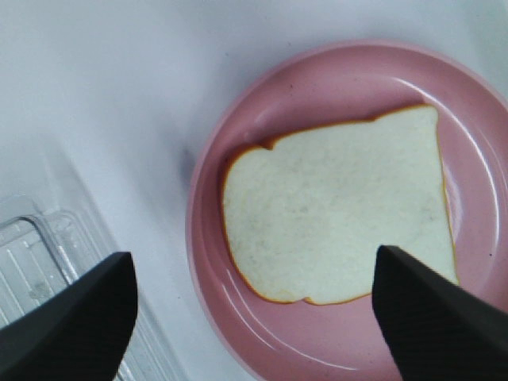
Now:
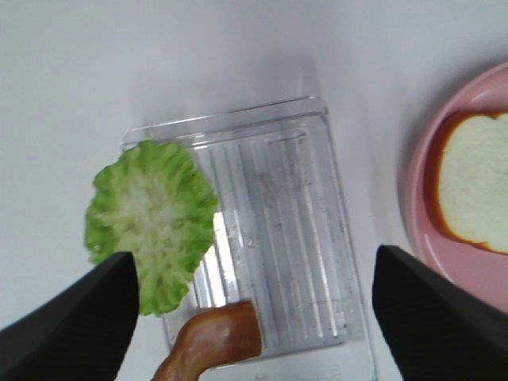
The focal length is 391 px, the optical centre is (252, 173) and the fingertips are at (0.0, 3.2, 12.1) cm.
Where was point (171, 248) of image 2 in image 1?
out of view
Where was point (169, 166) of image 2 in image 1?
out of view
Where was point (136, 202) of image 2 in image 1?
out of view
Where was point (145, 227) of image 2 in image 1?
out of view
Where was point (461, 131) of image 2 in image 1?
[235, 175]
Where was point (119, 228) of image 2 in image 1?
out of view
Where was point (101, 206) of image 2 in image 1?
out of view
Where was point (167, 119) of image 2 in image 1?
out of view
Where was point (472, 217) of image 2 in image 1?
[281, 273]
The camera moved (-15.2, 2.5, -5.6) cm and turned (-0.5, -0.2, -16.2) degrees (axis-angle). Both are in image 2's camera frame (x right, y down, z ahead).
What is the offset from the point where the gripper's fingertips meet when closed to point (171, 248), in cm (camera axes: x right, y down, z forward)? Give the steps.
Same point in image 1: out of view, so can't triangulate
Depth by eye ≈ 26.7 cm
Right of the camera = (x − centre x) × depth / focal length = (171 − 252) × 26.7 / 391 = -5.5 cm
Down from the camera = (y − centre y) × depth / focal length = (248 − 173) × 26.7 / 391 = 5.1 cm
From the fingertips = (right, down, depth) − fingertips = (-5.5, 5.1, 26.7) − (0.0, 3.2, 12.1) = (-5.5, 1.9, 14.6) cm
If I closed now, would that point be between the fingertips? no
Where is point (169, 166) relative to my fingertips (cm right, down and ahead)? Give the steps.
Same point in image 1: out of view, so can't triangulate
Depth by eye ≈ 26.2 cm
Right of the camera = (x − centre x) × depth / focal length = (169 − 252) × 26.2 / 391 = -5.6 cm
Down from the camera = (y − centre y) × depth / focal length = (166 − 173) × 26.2 / 391 = -0.5 cm
From the fingertips = (right, down, depth) − fingertips = (-5.6, -0.5, 26.2) − (0.0, 3.2, 12.1) = (-5.6, -3.7, 14.1) cm
If I closed now, would that point be between the fingertips? no
